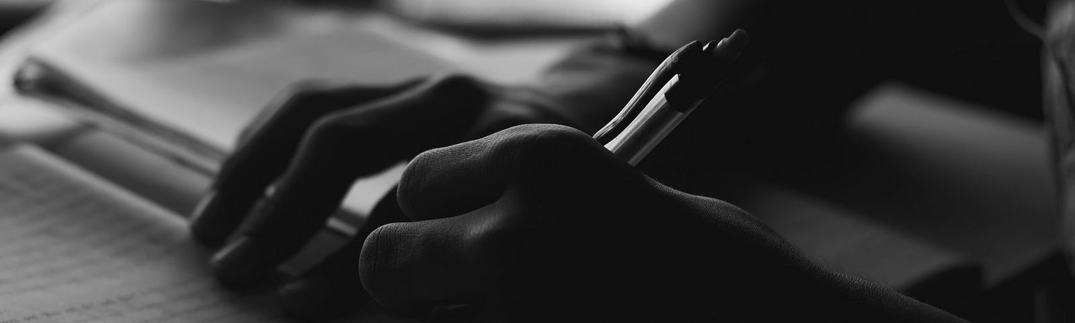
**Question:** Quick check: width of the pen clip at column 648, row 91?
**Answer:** 5 mm.

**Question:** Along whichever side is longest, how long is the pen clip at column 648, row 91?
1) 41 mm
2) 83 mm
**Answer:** 1

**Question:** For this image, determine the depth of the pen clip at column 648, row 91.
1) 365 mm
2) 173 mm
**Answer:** 1

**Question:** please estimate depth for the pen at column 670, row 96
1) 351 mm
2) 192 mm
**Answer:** 1

